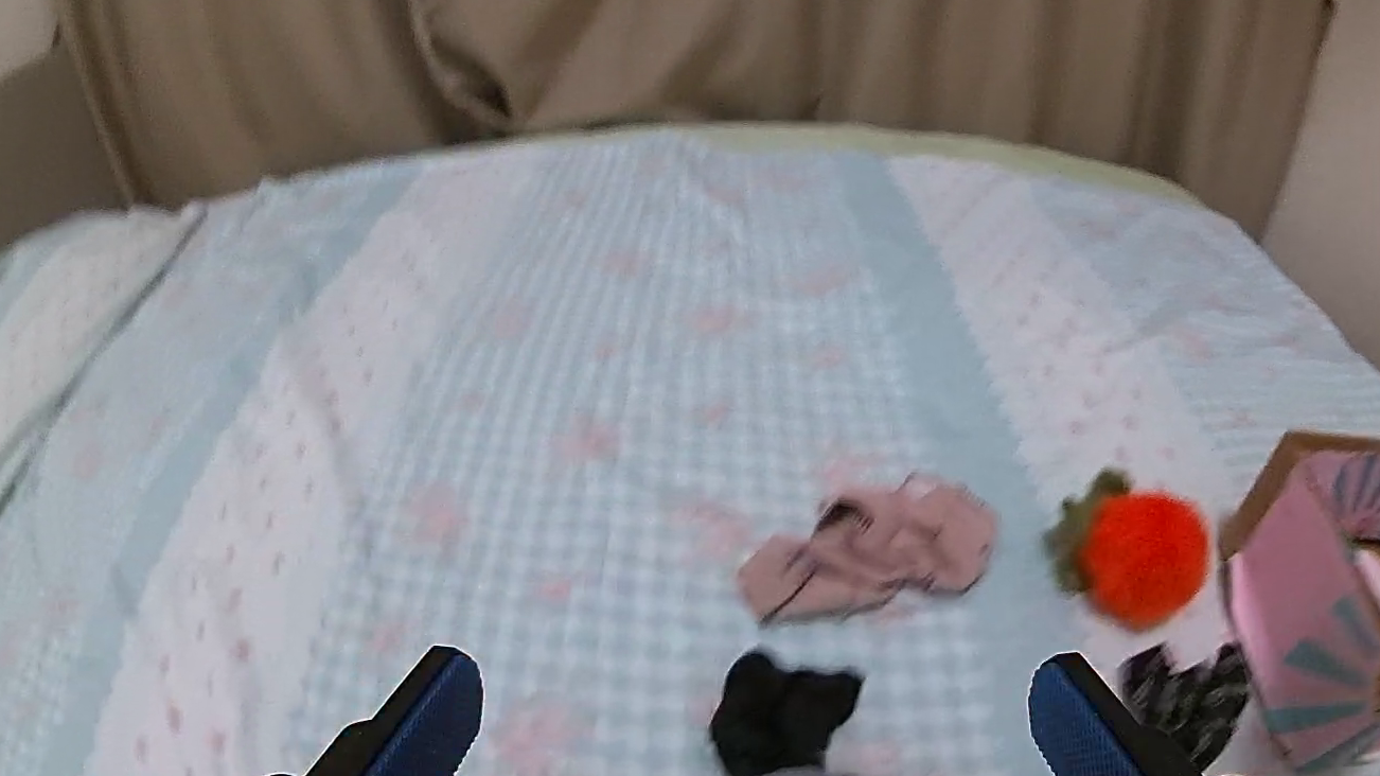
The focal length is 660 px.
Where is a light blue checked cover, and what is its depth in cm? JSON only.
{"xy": [547, 416], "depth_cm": 41.1}
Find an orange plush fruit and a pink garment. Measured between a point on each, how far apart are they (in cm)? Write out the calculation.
Orange plush fruit: at (1146, 553), depth ≈ 29.4 cm
Pink garment: at (870, 548), depth ≈ 32.2 cm
Gap in the image plane ≈ 14.4 cm
Depth gap = 32.2 − 29.4 = 2.8 cm
Distance = √(gap in the image plane² + depth gap²) = √(14.4² + 2.8²) = 14.7 cm
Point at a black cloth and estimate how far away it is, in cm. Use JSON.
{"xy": [780, 723], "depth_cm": 25.9}
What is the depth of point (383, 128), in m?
0.76
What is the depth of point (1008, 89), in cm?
80.2
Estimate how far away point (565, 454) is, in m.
0.39
